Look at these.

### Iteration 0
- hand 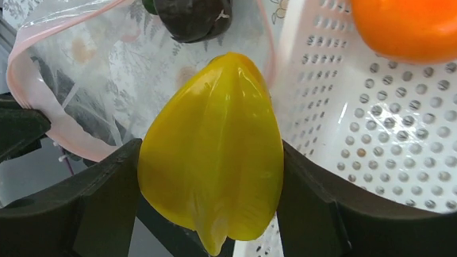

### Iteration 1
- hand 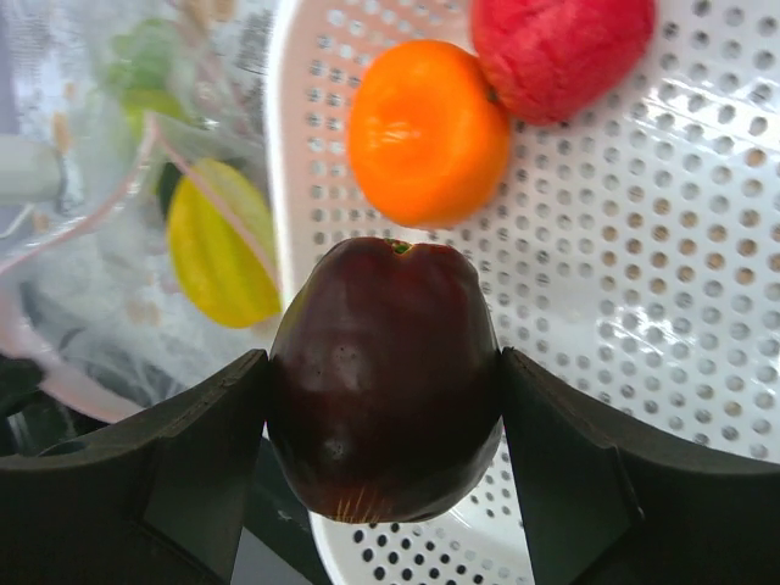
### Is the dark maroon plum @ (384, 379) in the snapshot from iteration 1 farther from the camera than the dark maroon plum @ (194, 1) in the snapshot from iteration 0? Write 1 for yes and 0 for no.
0

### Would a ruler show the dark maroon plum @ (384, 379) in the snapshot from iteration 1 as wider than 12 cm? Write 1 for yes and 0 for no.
0

